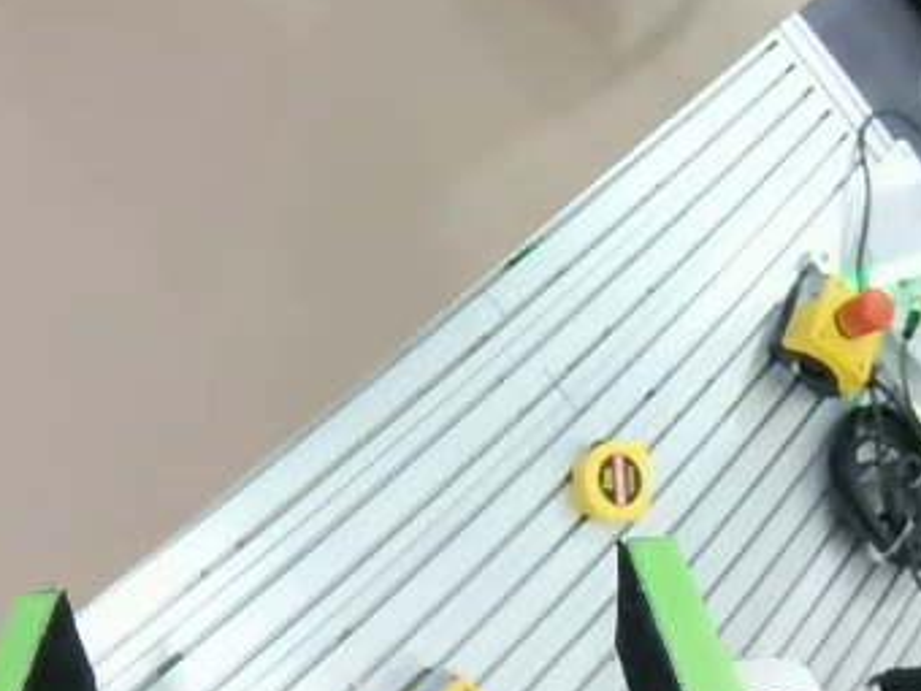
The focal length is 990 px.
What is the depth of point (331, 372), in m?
0.53
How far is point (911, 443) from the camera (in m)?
0.80
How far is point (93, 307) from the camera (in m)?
0.50
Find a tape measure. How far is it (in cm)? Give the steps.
Pixel: (613, 478)
Edges: (609, 443), (609, 521)
Apparent span = 521 - 443 = 78 px
Real span ≈ 5.8 cm
Depth = focal length * real span / apparent span = 990 * 5.8 / 78 = 73.6 cm
